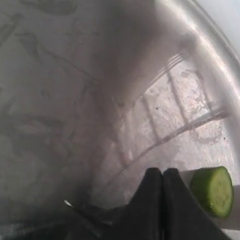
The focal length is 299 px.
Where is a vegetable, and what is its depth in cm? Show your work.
Location: (214, 190)
Opposite edges: (211, 167), (211, 216)
Span in the image = 216 - 167 = 49 px
True span: about 2.5 cm
Depth = focal length * true span / span in the image = 299 * 2.5 / 49 = 15.3 cm
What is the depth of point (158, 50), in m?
0.179
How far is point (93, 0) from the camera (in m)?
0.162
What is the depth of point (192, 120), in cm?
17.9
